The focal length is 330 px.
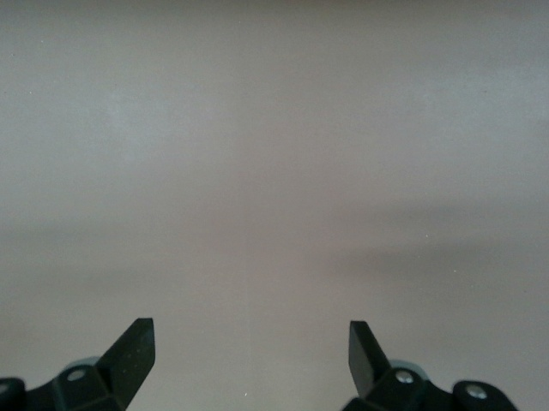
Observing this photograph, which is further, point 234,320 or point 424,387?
point 234,320

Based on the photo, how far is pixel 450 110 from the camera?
1.681 feet

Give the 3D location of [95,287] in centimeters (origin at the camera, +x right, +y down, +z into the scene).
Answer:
(-31.4, 14.0, 57.2)

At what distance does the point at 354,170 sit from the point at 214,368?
1.401 ft

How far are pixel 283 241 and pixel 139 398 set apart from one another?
0.402 meters

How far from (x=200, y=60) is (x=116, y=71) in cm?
13.3

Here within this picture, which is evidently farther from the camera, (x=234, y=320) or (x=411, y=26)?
(x=234, y=320)

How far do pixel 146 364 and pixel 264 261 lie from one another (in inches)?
16.58

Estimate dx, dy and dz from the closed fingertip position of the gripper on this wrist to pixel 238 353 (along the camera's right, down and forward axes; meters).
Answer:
(-0.058, 0.201, 0.424)

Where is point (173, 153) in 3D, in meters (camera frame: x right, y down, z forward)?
(-0.165, -0.085, 0.532)

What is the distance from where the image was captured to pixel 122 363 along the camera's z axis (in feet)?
0.388

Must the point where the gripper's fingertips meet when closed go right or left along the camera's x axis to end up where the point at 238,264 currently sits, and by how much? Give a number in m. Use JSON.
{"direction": "left", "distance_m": 0.053}

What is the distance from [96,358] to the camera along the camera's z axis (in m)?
0.587

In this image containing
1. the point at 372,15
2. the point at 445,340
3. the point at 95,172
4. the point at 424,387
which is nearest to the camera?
the point at 424,387

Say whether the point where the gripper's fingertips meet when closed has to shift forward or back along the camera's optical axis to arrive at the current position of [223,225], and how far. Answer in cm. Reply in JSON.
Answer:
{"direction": "forward", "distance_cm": 38.6}

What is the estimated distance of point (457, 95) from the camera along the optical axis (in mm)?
508

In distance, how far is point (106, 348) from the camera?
1.939ft

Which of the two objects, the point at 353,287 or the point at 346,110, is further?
the point at 353,287

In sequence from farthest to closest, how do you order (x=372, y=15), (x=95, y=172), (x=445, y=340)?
1. (x=445, y=340)
2. (x=95, y=172)
3. (x=372, y=15)

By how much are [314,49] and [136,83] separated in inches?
11.02

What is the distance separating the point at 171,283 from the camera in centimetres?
56.9

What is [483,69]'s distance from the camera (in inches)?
19.75

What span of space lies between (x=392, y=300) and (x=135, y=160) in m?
0.487

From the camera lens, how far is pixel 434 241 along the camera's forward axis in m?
0.547

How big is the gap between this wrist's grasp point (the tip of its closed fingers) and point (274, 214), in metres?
0.384

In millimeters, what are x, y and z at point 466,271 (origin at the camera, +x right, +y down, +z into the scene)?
(319, 110, 554)

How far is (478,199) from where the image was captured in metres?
0.534
